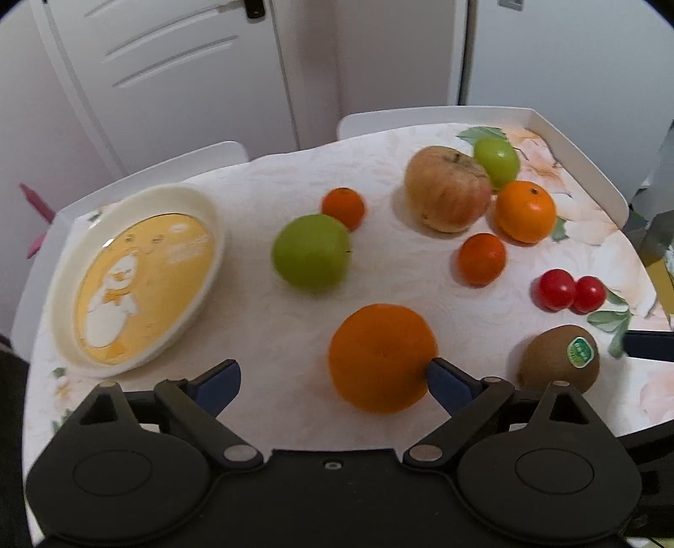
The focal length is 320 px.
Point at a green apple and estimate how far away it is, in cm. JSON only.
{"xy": [312, 250], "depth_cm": 19.8}
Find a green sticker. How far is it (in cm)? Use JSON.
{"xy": [579, 350], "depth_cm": 14.7}
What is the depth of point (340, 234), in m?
0.21
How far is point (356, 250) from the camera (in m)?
0.25
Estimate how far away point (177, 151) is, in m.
1.08
